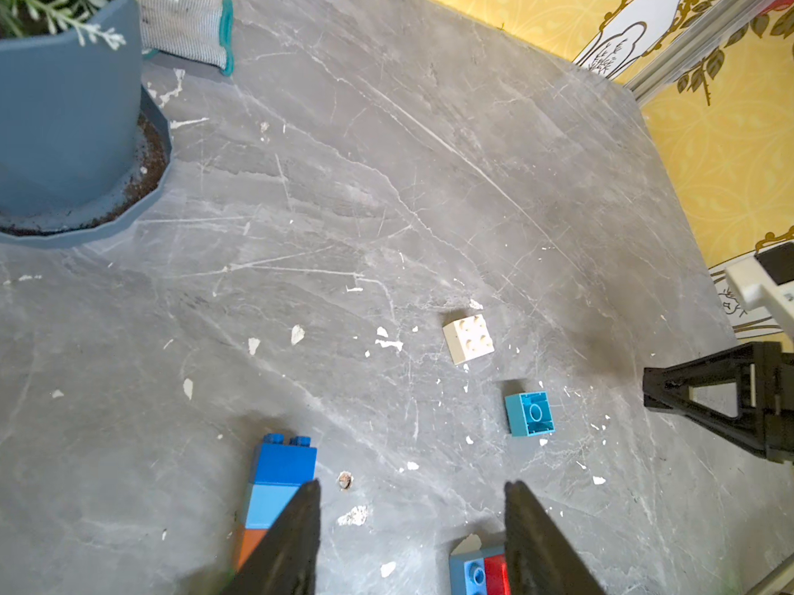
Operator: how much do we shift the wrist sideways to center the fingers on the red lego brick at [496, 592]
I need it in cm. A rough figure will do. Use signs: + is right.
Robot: +6
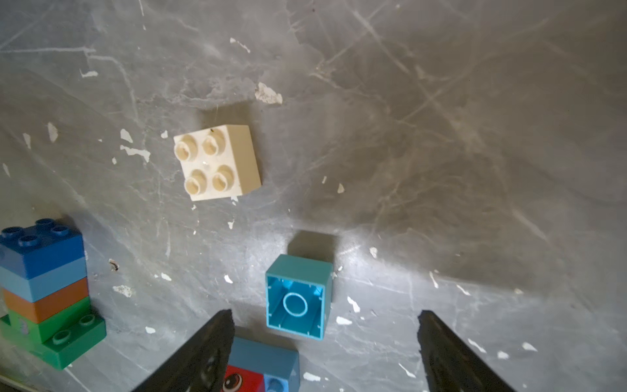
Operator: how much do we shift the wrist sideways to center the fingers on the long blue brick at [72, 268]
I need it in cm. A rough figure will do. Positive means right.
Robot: -20
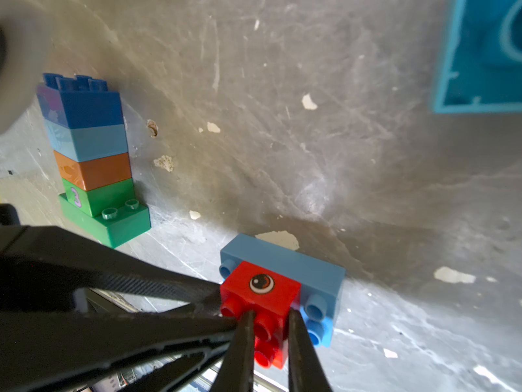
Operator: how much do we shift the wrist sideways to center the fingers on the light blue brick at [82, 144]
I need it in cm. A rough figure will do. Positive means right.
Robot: -11
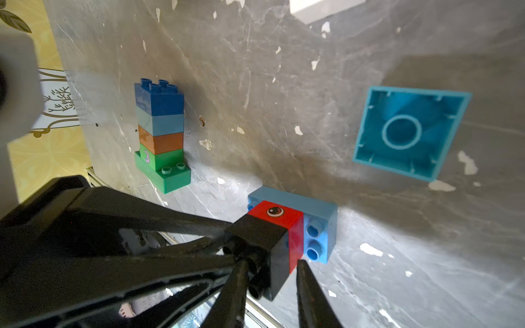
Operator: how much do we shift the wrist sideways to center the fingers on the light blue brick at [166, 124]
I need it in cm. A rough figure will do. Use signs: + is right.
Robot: -10
